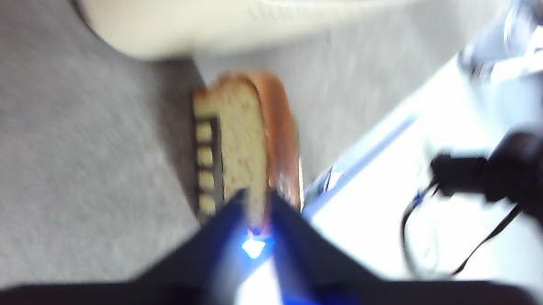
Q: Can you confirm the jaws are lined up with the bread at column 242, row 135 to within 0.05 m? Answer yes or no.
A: yes
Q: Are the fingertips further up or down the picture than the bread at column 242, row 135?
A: down
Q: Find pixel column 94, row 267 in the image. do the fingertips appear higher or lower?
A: higher
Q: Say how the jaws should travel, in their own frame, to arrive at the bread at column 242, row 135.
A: left 0.009 m, down 0.030 m, forward 0.125 m
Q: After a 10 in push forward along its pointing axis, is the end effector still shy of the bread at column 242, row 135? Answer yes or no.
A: no
